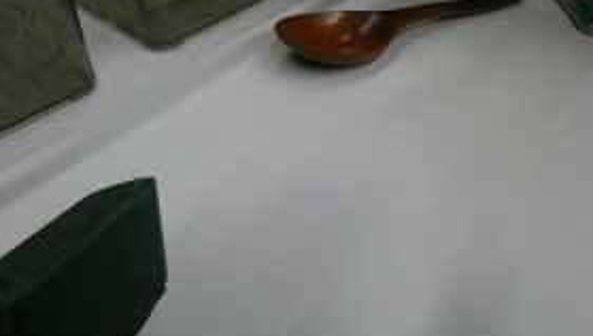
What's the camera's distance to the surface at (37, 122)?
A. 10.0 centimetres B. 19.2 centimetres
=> B
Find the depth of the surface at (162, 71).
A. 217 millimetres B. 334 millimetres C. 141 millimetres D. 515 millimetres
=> A
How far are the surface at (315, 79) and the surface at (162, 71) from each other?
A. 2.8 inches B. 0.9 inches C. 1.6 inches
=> A
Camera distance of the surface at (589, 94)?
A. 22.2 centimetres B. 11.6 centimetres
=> A
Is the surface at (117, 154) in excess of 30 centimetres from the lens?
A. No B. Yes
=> A
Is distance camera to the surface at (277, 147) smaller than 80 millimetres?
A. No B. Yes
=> A
